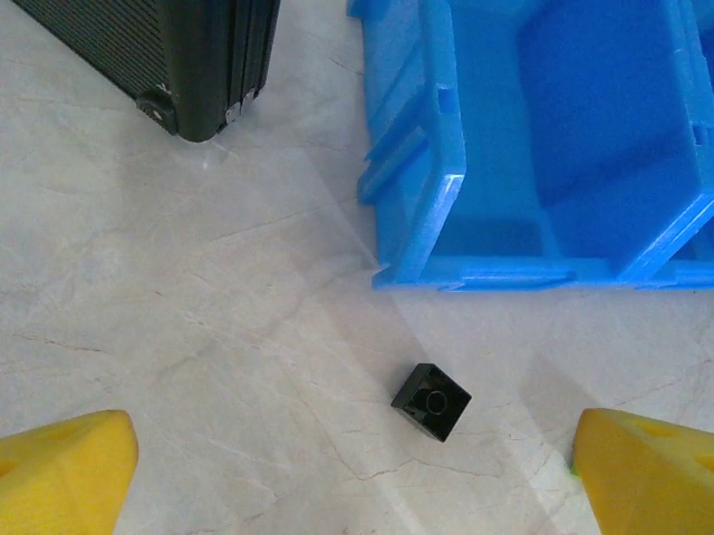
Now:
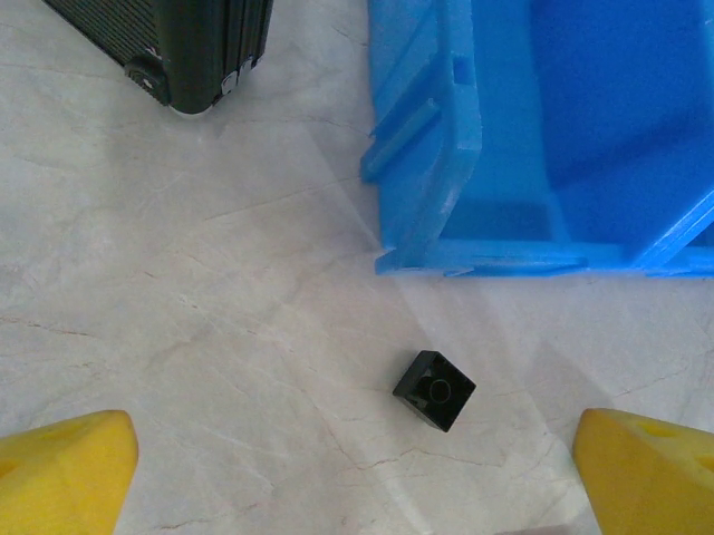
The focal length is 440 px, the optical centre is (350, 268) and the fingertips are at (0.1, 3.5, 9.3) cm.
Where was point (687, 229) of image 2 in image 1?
[669, 243]
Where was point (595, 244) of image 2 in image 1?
[584, 259]
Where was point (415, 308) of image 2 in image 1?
[412, 323]
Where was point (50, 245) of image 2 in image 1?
[65, 266]
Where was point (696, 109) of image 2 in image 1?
[670, 132]
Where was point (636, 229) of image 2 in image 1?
[622, 243]
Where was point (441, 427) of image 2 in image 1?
[438, 437]
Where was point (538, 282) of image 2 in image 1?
[530, 296]
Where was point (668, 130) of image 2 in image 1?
[645, 152]
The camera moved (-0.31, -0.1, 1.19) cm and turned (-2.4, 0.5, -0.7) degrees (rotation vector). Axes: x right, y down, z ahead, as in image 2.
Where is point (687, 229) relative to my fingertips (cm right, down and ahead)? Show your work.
Same point in image 1: (669, 243)
Lens distortion: small
With the camera's turn undone = (669, 243) rotated by (2.4, -0.5, 0.7) degrees = (665, 229)
Shift in x = 665 − 687 = -22 px
Pixels from centre = 665 − 350 = 315 px
Depth = (focal length × move right − pixels from centre × move ahead) ÷ shift = (440 × (-0.31) − 315 × 1.19) ÷ (-22) = (-136.4 − 374.85) ÷ (-22) = -511.25 ÷ (-22) = 23.2 cm
Right of the camera ≈ 18.1 cm
Down from the camera ≈ -2.1 cm
From the fingertips = (right, down, depth) − fingertips = (18.1, -2.1, 23.2) − (0.1, 3.5, 9.3) = (18.0, -5.6, 13.9) cm
Between the fingers? no
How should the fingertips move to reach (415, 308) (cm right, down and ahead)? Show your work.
Same point in image 1: (412, 323)
Lens distortion: small
With the camera's turn undone = (412, 323) rotated by (2.4, -0.5, 0.7) degrees = (407, 305)
Shift in x = 407 − 415 = -8 px, too small to triangulate
Depth ≈ 26.5 cm
Right of the camera = (x − centre x) × depth ÷ focal length = (415 − 350) × 26.5 ÷ 440 = 3.9 cm
Down from the camera = (y − centre y) × depth ÷ focal length = (308 − 268) × 26.5 ÷ 440 = 2.4 cm
From the fingertips = (right, down, depth) − fingertips = (3.9, 2.4, 26.5) − (0.1, 3.5, 9.3) = (3.8, -1.1, 17.2) cm
Between the fingers? no
